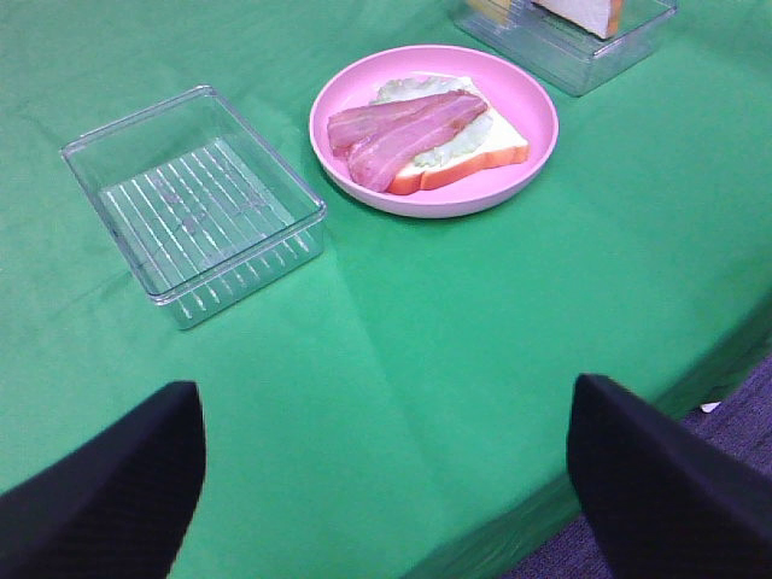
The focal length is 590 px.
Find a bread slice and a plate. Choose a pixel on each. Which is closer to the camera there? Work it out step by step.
Bread slice: at (604, 21), depth ≈ 60.9 cm
Plate: at (513, 91), depth ≈ 54.7 cm
Comparison: 54.7 < 60.9
Closer to the camera: plate
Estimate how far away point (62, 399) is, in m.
0.392
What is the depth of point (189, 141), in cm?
53.6
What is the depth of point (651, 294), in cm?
43.0
